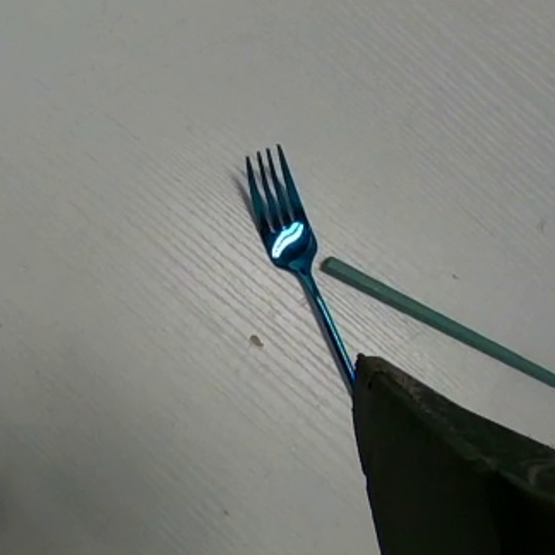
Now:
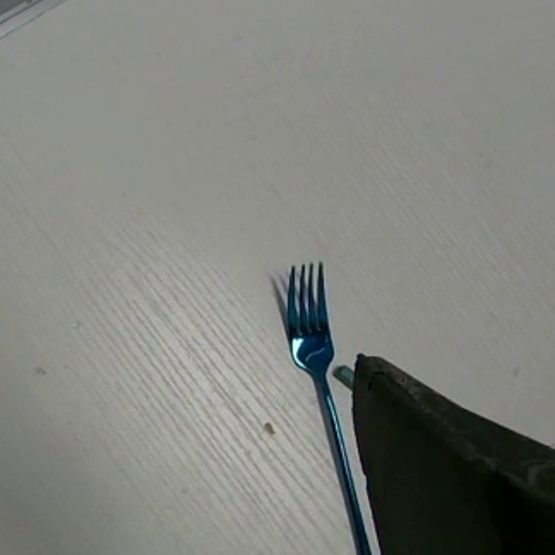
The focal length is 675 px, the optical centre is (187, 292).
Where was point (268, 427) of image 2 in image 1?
[254, 340]
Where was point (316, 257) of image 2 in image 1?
[276, 141]
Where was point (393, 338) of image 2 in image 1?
[384, 212]
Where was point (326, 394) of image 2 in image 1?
[314, 294]
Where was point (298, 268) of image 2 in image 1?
[254, 158]
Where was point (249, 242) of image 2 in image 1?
[199, 140]
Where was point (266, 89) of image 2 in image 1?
out of view
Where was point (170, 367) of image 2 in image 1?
[134, 295]
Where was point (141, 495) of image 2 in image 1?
[127, 435]
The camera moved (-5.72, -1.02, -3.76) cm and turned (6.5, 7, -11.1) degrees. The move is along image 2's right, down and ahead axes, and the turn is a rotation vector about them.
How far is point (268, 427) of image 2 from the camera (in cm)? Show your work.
Match in image 1: (254, 340)
Lens distortion: small
With the camera's turn undone = (254, 340) rotated by (-6.5, -7, 11.1) degrees = (154, 421)
Shift in x = 154 − 268 = -114 px
Pixels from centre = 154 − 187 = -33 px
Depth = (focal length × move right − pixels from centre × move ahead) ÷ shift = (675 × (-5.72) − (-33) × (-3.76)) ÷ (-114) = (-3861 − 124.08) ÷ (-114) = -3985.08 ÷ (-114) = 35.0 cm
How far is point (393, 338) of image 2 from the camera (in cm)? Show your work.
Match in image 1: (384, 212)
Lens distortion: small
With the camera's turn undone = (384, 212) rotated by (-6.5, -7, 11.1) degrees = (301, 320)
Shift in x = 301 − 393 = -92 px
Pixels from centre = 301 − 187 = 114 px
Depth = (focal length × move right − pixels from centre × move ahead) ÷ shift = (675 × (-5.72) − 114 × (-3.76)) ÷ (-92) = (-3861 − (-428.64)) ÷ (-92) = -3432.36 ÷ (-92) = 37.3 cm
